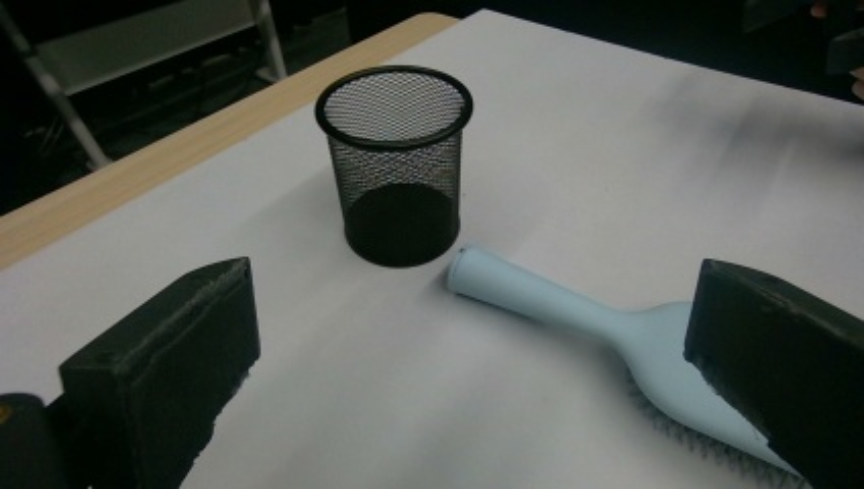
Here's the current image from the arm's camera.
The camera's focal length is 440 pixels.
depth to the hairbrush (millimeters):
234
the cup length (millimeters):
126
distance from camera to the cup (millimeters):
232
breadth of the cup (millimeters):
75
